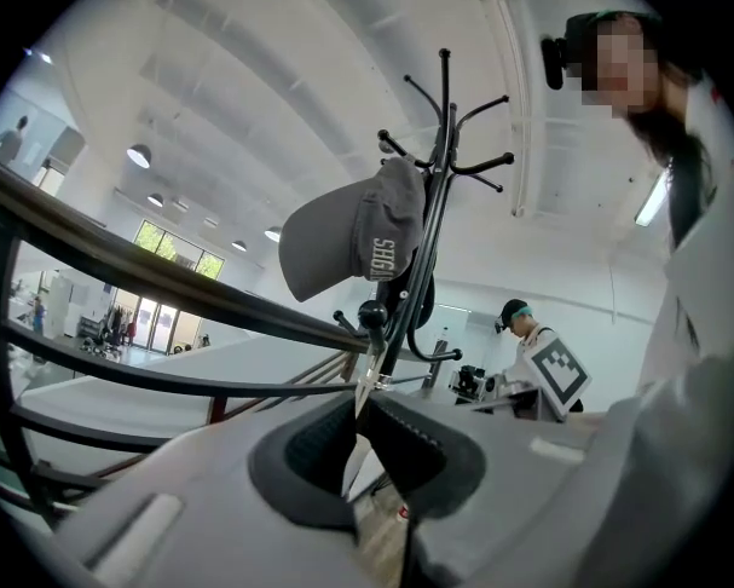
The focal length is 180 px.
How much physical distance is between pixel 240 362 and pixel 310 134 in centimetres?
344.0

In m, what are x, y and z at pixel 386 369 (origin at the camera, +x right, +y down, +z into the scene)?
(0.026, 0.102, 0.233)

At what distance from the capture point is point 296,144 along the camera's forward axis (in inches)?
101.09

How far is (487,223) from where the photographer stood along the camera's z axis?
2.559 meters

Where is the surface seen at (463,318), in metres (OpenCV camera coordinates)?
(2.284, 0.572, 4.006)

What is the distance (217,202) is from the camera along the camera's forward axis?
3.963m

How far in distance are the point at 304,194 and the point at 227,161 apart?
1867 millimetres

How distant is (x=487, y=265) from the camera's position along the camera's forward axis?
2347mm

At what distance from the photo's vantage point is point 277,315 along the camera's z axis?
15.95 inches

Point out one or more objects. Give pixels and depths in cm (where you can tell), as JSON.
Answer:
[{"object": "strap", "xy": [365, 375]}, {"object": "rack", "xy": [429, 220], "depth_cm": 26.6}]

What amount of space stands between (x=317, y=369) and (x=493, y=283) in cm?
281.6

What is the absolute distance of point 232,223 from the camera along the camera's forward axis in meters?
4.825

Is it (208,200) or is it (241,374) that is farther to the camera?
(208,200)

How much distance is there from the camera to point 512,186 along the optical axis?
193.7cm

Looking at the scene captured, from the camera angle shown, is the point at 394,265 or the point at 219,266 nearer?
the point at 394,265

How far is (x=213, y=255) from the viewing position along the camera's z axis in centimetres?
484.3

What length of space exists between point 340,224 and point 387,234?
0.051m

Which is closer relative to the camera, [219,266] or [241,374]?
[241,374]
